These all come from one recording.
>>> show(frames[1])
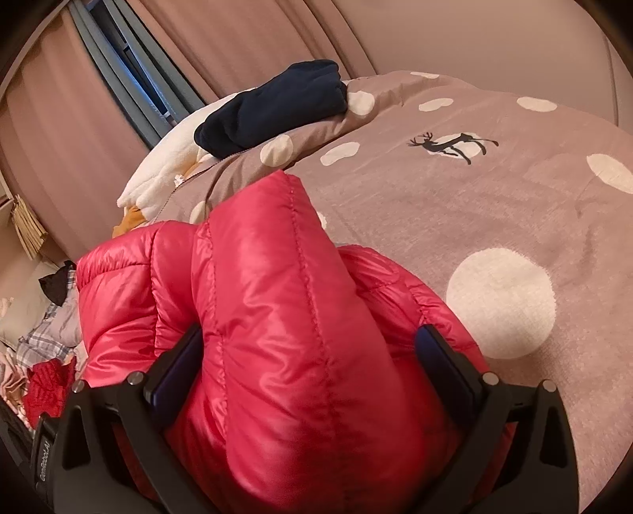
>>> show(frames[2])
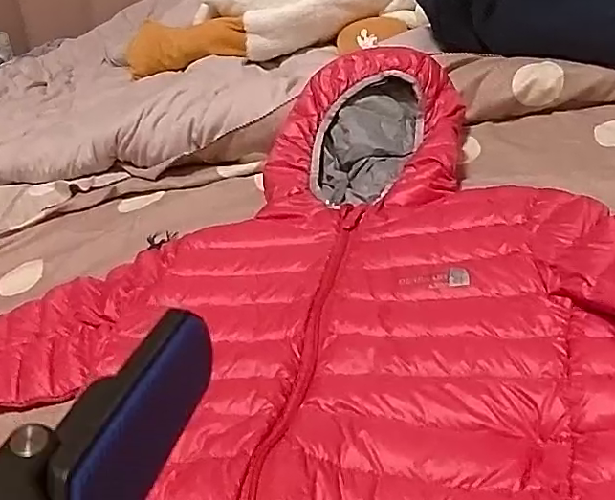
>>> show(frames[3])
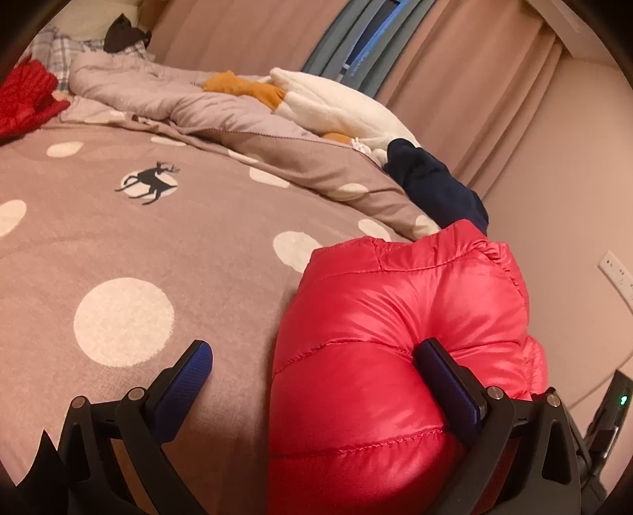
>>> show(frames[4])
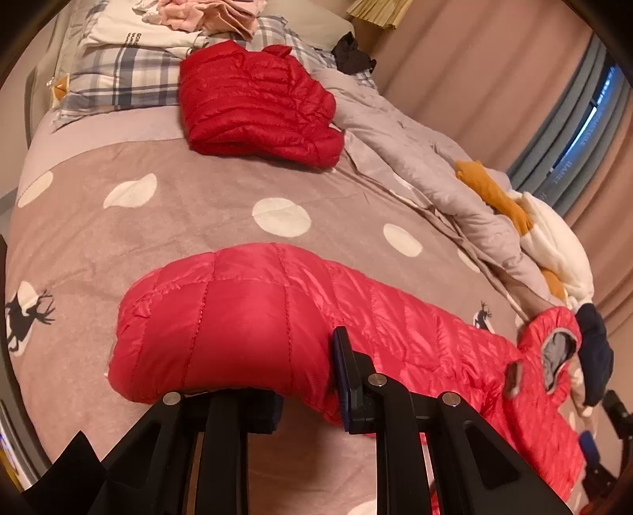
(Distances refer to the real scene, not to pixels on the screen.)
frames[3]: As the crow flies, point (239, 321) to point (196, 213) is 129 millimeters.
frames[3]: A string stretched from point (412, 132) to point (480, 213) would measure 712 millimeters.
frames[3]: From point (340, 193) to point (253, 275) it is 267 millimeters.
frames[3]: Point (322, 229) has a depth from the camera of 312 millimeters.
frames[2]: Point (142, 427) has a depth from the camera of 95 millimeters.
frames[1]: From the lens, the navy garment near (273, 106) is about 362 millimeters away.
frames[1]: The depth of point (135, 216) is 496 millimeters.
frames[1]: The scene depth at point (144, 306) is 102 millimeters.
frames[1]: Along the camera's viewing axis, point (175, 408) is 64 millimeters out.
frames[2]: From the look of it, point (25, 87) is 1072 millimeters from the camera.
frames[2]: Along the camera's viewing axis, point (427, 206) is 493 millimeters out.
